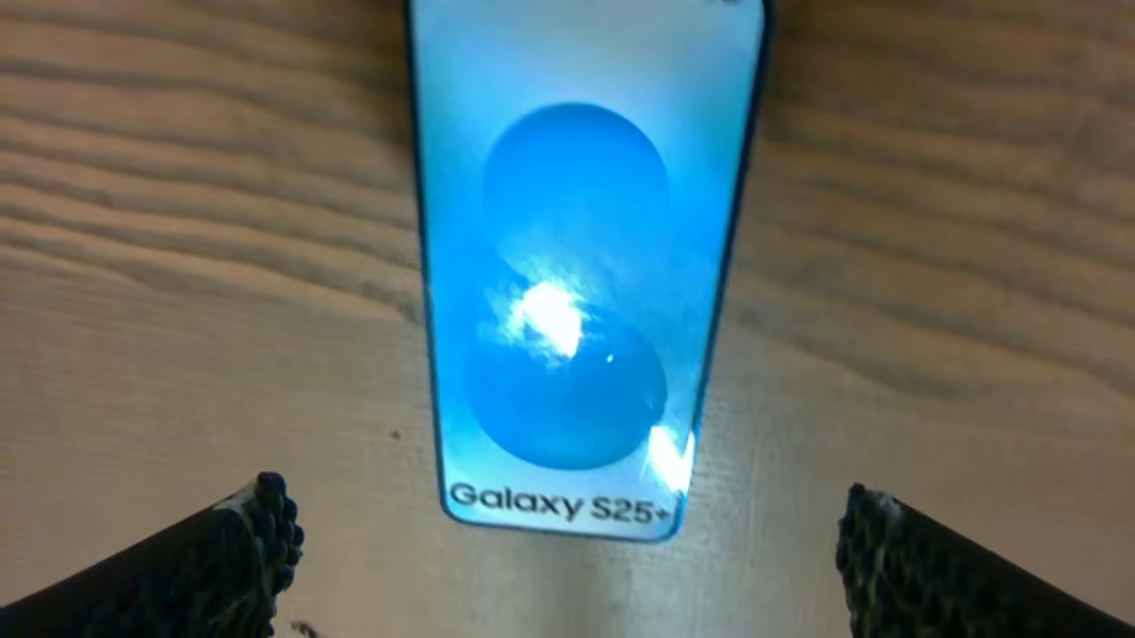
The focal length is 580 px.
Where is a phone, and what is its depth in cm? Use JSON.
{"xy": [586, 96], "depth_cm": 12.2}
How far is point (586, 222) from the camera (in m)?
0.134
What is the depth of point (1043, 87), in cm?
12.4
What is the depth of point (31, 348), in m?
0.172
